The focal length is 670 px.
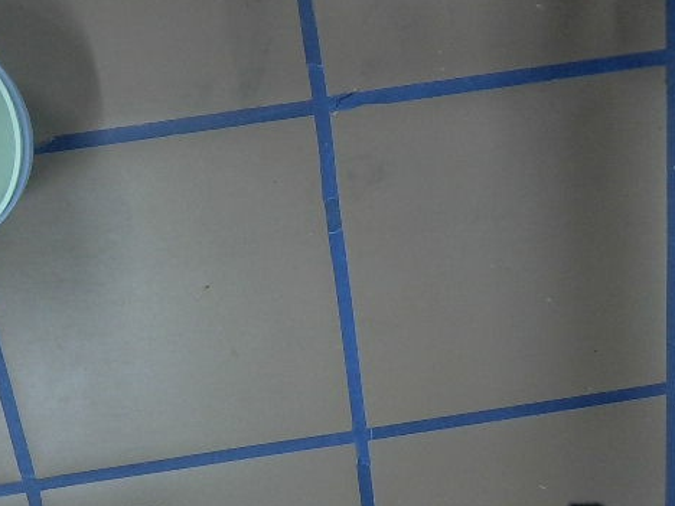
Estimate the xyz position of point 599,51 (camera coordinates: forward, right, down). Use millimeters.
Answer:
(452, 171, -132)

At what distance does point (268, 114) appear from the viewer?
17.33 inches

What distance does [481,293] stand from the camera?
0.478 meters

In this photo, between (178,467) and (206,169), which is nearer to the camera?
(206,169)

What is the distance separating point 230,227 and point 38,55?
6.35 inches

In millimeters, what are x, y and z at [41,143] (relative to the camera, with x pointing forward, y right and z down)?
(432, -193, -71)

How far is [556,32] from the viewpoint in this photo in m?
0.447

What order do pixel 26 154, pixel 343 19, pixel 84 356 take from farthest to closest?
pixel 84 356 → pixel 343 19 → pixel 26 154

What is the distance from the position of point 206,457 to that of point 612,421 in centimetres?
30.5

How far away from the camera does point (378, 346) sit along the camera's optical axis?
0.480m

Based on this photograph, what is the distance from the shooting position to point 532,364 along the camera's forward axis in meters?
0.493

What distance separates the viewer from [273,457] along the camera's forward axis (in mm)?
490

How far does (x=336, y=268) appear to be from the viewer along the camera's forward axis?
1.526 feet

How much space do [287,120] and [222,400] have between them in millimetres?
202

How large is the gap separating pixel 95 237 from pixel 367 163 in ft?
0.619

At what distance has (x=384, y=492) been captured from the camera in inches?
19.84

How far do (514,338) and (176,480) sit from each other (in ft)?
0.881

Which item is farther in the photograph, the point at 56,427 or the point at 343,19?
the point at 56,427

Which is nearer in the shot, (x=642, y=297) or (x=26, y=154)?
(x=26, y=154)

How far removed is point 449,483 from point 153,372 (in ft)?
0.778

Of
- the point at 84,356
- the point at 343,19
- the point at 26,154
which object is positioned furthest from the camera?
the point at 84,356

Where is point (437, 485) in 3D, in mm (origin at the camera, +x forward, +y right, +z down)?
(507, 76, 177)

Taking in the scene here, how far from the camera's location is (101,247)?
1.467 ft
